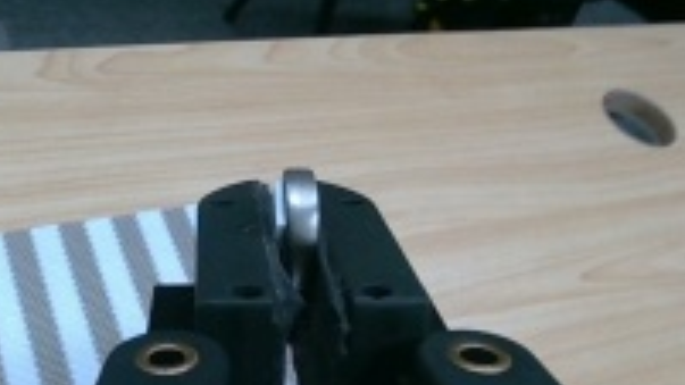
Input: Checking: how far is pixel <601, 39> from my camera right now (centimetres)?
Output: About 54.9 cm
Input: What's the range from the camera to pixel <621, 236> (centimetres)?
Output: About 41.6 cm
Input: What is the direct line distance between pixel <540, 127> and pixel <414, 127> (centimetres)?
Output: About 8.4 cm
